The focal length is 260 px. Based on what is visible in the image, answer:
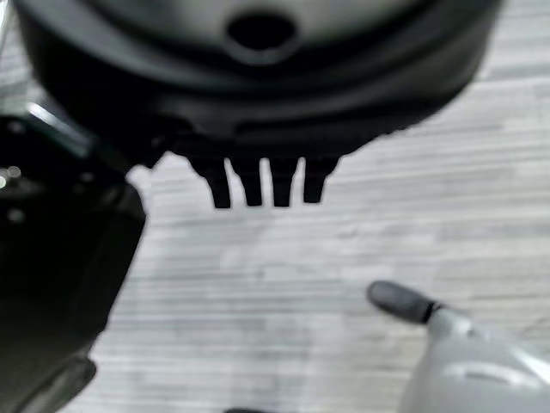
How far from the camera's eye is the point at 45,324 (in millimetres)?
77

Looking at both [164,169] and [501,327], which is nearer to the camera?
[501,327]

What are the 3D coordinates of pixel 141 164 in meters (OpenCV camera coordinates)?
(-0.043, -0.017, 0.084)

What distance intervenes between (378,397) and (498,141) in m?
0.612

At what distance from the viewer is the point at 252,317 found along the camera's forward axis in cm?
63.3

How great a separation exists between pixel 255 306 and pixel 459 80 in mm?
630

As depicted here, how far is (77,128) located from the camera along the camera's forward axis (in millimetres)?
71

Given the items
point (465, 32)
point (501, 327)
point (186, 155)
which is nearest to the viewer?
point (465, 32)

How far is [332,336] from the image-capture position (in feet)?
1.918

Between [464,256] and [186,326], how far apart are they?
0.672m

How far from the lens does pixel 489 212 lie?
0.557m

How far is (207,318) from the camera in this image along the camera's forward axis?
66.2 cm

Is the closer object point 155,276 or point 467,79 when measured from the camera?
point 467,79

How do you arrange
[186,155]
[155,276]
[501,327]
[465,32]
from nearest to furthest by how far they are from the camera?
[465,32], [186,155], [501,327], [155,276]

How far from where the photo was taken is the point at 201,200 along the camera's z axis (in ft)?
2.374

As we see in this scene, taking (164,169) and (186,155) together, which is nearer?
(186,155)

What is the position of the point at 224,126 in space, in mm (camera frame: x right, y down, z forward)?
(-13, -23, 66)

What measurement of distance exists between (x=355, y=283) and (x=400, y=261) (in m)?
0.110

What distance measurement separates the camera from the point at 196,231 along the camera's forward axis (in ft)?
2.330

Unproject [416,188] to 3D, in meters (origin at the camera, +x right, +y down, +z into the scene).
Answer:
(0.325, -0.064, 0.596)

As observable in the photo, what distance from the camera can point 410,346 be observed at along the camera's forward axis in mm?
549

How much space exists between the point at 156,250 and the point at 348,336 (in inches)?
21.55

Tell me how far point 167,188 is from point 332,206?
47.9 centimetres
